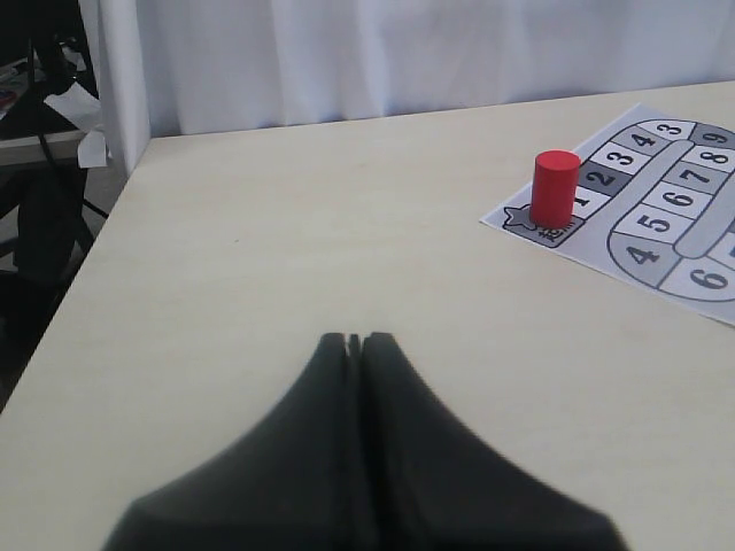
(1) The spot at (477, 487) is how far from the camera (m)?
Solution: 0.064 meters.
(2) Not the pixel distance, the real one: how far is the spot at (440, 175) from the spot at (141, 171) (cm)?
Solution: 32.5 centimeters.
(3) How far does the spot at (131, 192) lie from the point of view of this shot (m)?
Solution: 0.589 meters.
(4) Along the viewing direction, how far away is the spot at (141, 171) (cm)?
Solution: 62.1 centimeters.
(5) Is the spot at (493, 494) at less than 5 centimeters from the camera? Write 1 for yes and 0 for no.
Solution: 0
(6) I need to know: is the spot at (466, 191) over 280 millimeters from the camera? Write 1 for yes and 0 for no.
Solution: 1
